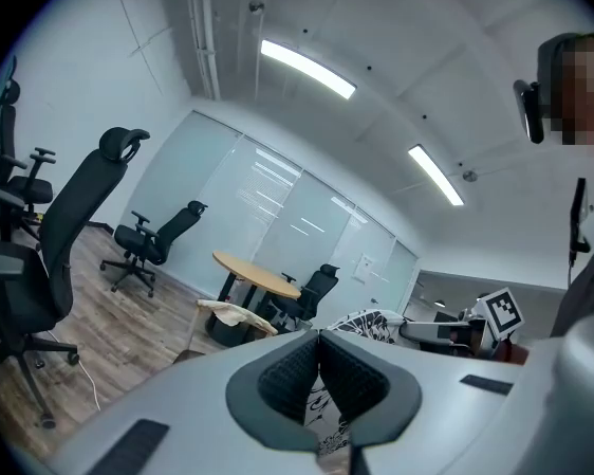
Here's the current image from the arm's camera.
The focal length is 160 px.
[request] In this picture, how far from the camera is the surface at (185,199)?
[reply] Looks like 84.6 in.
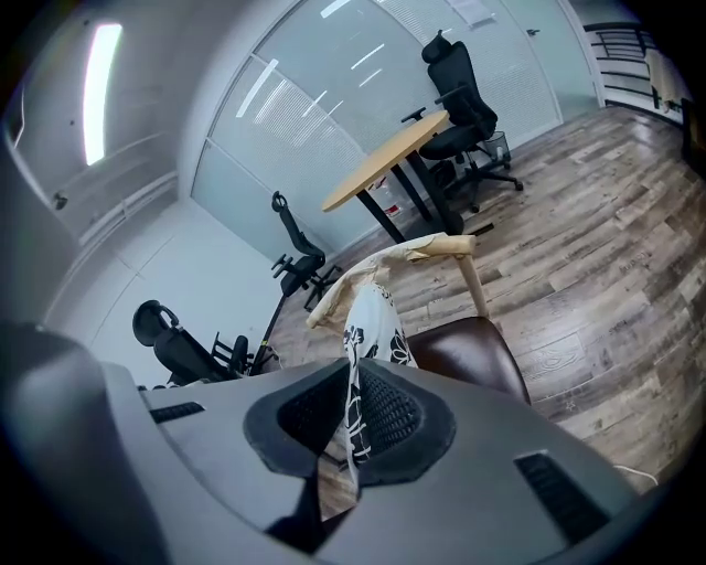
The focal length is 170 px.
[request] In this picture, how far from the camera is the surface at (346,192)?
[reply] Looks like 29.4 in.
